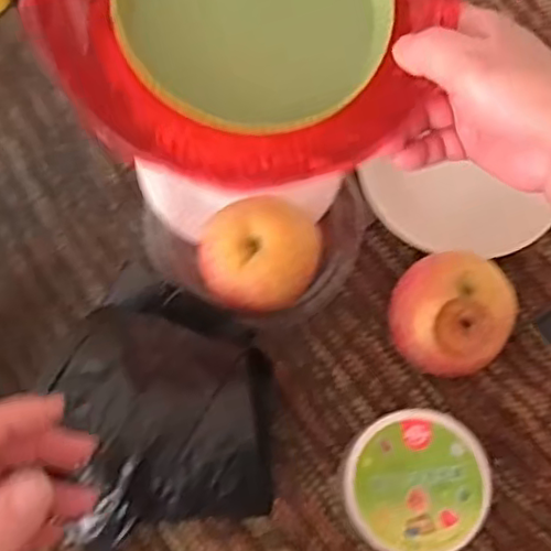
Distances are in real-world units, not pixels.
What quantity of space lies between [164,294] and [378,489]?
188 mm

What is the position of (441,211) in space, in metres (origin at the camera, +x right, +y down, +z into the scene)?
(0.115, -0.045, 0.491)

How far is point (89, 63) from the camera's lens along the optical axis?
0.35 metres

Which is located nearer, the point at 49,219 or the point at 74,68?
the point at 74,68

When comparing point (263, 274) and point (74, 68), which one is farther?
point (263, 274)

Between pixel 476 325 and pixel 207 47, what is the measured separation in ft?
0.75

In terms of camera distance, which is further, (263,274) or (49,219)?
(49,219)

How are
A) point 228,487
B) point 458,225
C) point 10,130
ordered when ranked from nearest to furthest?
point 228,487 → point 458,225 → point 10,130

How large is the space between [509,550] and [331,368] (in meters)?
0.16

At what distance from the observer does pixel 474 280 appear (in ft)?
1.43

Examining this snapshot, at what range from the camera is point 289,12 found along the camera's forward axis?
40.1 centimetres

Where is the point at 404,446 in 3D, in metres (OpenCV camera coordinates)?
(0.075, 0.099, 0.410)

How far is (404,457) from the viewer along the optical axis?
408mm

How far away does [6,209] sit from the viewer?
53.2cm

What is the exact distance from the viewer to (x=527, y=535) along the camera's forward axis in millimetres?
437

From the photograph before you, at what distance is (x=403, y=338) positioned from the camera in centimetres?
45.2

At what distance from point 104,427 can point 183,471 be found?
5.1cm

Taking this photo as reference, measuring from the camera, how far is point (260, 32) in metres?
0.40

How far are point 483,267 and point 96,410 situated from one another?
249mm

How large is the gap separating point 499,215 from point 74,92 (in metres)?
0.29

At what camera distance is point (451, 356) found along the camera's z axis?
17.17 inches

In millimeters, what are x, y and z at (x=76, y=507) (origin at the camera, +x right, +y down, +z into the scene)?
(-93, 108, 333)

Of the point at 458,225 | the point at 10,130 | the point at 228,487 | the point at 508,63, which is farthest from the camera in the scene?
the point at 10,130
